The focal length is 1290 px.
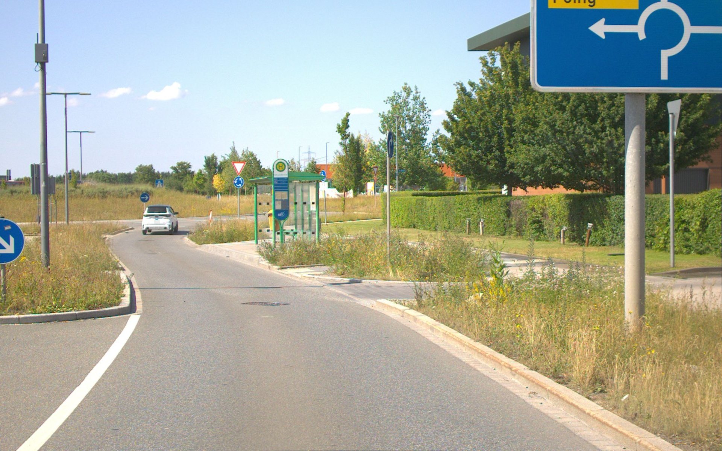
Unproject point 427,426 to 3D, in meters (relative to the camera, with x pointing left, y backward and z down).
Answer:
(-0.48, -9.01, 1.43)

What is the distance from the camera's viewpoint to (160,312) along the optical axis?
60.1 feet

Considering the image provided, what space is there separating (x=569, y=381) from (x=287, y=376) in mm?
2537

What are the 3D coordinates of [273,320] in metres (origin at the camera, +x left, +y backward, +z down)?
(1.15, -17.34, 1.33)

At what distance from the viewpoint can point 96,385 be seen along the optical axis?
36.0ft

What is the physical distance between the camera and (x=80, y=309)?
17181 mm

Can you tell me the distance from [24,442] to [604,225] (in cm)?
2767

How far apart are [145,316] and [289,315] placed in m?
2.01

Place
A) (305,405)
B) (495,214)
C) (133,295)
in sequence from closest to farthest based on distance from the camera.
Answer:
(305,405) < (133,295) < (495,214)

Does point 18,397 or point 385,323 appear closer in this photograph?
point 18,397

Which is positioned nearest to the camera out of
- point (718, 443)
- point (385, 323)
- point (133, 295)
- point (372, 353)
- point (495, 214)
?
point (718, 443)

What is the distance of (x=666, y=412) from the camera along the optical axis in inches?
337

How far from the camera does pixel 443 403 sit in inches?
397

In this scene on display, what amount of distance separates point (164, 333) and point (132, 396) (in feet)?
17.1

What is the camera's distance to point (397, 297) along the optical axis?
21586 millimetres

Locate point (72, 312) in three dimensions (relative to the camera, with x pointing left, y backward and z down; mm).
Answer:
(3752, -16870, 1189)

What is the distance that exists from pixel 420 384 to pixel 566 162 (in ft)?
78.1

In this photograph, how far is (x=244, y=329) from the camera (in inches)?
629

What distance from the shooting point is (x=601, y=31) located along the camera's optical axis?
13965mm

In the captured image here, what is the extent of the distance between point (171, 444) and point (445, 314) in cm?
905

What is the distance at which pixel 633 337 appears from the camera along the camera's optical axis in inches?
421

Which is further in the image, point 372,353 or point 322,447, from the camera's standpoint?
point 372,353

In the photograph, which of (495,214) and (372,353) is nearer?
(372,353)
